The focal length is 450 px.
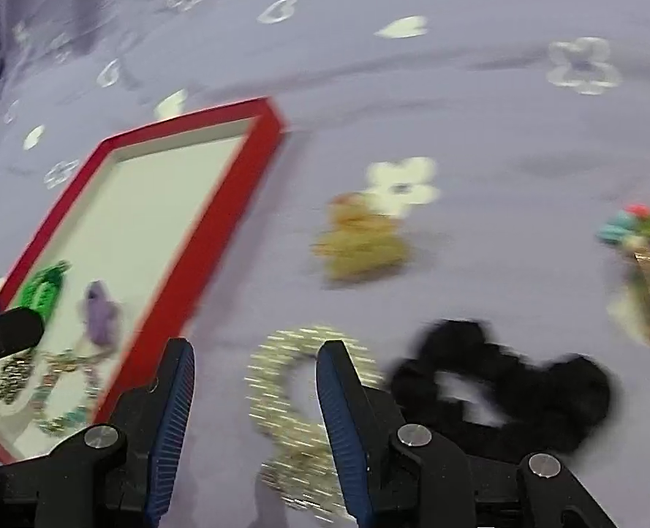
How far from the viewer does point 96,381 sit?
0.786ft

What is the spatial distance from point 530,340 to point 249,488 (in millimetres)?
133

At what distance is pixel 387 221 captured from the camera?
0.208 m

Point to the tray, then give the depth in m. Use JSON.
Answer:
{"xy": [232, 216], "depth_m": 0.268}

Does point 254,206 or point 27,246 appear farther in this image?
point 27,246

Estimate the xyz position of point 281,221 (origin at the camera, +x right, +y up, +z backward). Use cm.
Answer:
(-2.6, 2.5, -26.5)

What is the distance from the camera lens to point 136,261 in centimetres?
29.8

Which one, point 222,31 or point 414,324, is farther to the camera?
point 222,31

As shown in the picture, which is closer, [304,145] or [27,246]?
[304,145]

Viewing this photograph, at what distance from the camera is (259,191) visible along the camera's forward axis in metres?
0.287

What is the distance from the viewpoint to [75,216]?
1.222 feet

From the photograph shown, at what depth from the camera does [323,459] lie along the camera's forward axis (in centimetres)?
16.9

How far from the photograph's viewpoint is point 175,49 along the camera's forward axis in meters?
0.435

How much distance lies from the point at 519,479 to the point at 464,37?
0.295 m

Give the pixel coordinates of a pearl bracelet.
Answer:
(290, 392)

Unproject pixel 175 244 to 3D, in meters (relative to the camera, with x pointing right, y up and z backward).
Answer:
(-0.099, 0.013, -0.290)

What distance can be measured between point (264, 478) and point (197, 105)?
0.337 metres

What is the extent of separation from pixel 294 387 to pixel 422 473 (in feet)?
0.431

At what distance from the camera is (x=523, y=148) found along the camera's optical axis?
224 mm

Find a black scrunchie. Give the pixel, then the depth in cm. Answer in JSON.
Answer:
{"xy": [509, 392], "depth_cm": 15.2}
